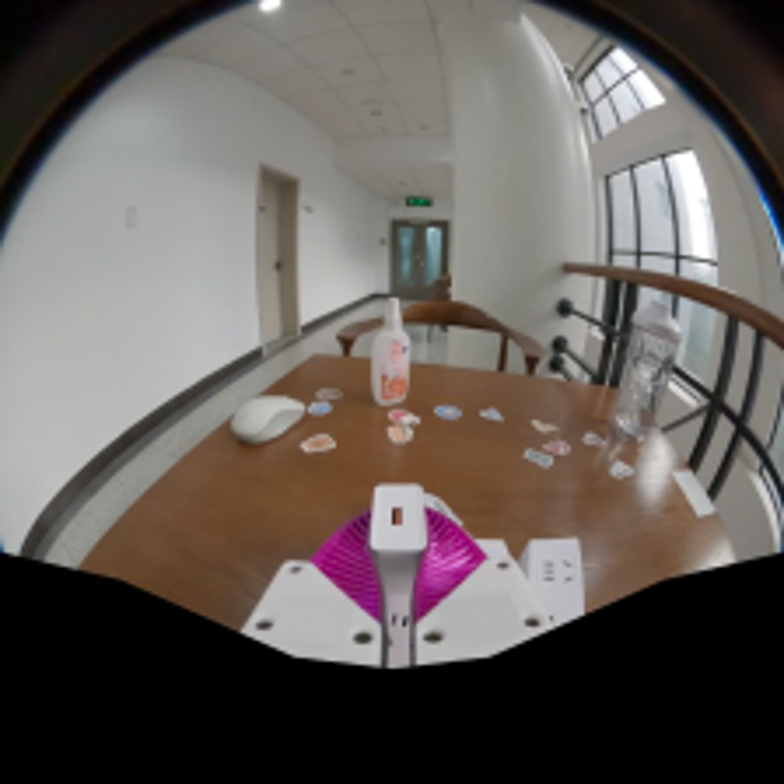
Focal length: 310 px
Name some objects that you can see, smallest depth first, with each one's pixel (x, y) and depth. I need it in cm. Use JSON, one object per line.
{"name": "white power strip", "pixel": [551, 565], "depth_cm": 16.0}
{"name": "small sticker", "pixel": [617, 470], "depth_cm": 29.3}
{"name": "small sticker", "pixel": [544, 460], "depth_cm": 32.4}
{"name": "white computer mouse", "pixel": [257, 421], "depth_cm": 33.7}
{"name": "small sticker", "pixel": [320, 442], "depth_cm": 35.6}
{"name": "small sticker", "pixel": [404, 432], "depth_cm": 38.3}
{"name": "white spray bottle", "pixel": [390, 355], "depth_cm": 41.1}
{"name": "small sticker", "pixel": [404, 418], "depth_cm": 41.6}
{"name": "brown wooden chair", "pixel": [428, 313], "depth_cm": 109.0}

